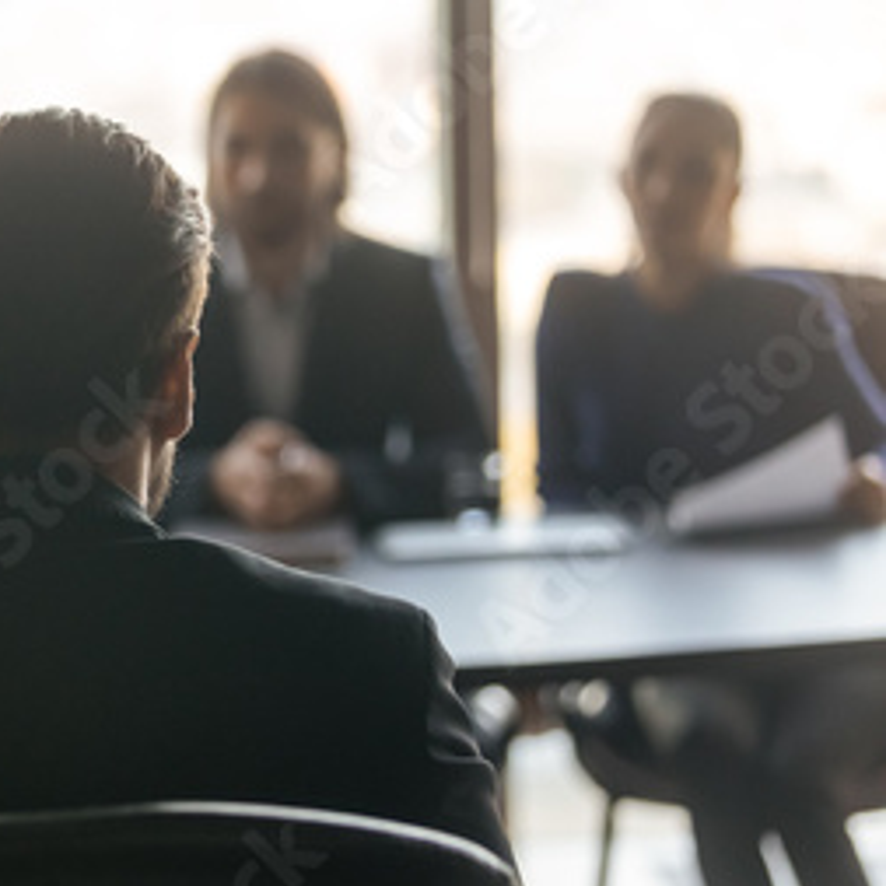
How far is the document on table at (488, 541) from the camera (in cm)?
627.6
